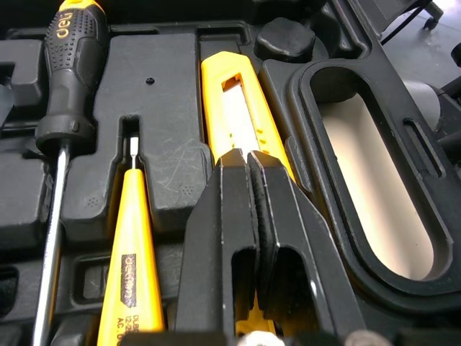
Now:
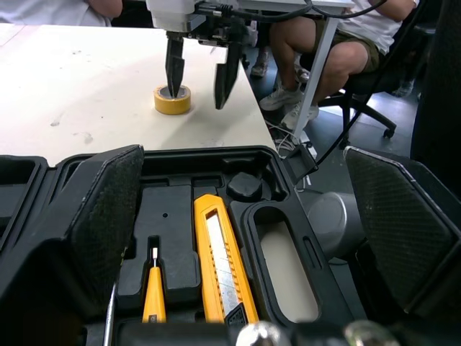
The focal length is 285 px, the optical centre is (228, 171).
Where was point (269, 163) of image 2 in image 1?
[328, 1]
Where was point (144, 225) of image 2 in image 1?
[112, 98]
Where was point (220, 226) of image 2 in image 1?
[248, 103]
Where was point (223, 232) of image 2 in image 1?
[253, 112]
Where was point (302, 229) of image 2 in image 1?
[399, 106]
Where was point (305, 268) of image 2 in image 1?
[410, 175]
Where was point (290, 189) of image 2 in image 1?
[371, 39]
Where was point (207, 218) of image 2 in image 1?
[224, 89]
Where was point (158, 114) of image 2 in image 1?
out of view
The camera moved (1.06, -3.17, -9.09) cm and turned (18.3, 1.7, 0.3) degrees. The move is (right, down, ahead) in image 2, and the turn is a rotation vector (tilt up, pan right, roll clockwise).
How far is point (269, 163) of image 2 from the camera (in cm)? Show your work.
Same point in image 1: (328, 1)
Lens distortion: small
Without the rotation = (328, 1) rotated by (-18.3, -1.7, -0.3) degrees = (307, 108)
Parallax in y = 108 - 163 = -55 px
Pixels from centre = 108 - 171 = -63 px
Depth = (focal length * move down - pixels from centre * move ahead) / parallax = (285 * (-3.17) - (-63) * (-9.09)) / (-55) = (-903.45 - 572.67) / (-55) = -1476.12 / (-55) = 26.8 cm
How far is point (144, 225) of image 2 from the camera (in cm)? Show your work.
Same point in image 1: (112, 98)
Lens distortion: small
Without the rotation = (112, 98) rotated by (-18.3, -1.7, -0.3) degrees = (105, 191)
Parallax in x = 105 - 144 = -39 px
Pixels from centre = 105 - 228 = -123 px
Depth = (focal length * move right - pixels from centre * move ahead) / parallax = (285 * 1.06 - (-123) * (-9.09)) / (-39) = (302.1 - 1118.07) / (-39) = -815.97 / (-39) = 20.9 cm
